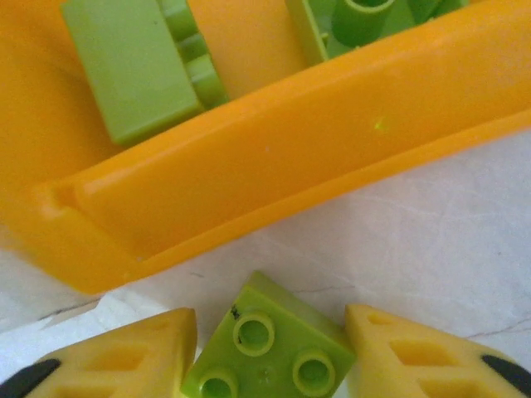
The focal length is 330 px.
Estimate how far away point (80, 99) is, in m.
0.072
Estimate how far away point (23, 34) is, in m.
0.064
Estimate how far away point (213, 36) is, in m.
0.096
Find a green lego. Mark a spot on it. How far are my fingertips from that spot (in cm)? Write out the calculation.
Where the fingertips would meet: at (266, 322), depth ≈ 9.3 cm
Green lego: at (152, 75), depth ≈ 6.4 cm
Forward = object depth - fingertip depth = 6.4 - 9.3 = -2.9 cm
Right of the fingertips ≈ -2.3 cm
Down from the fingertips ≈ -6.0 cm
Straight-line distance = √(forward² + right² + down²) = √((-2.9)² + (-2.3)² + (-6.0)²) = 7.0 cm
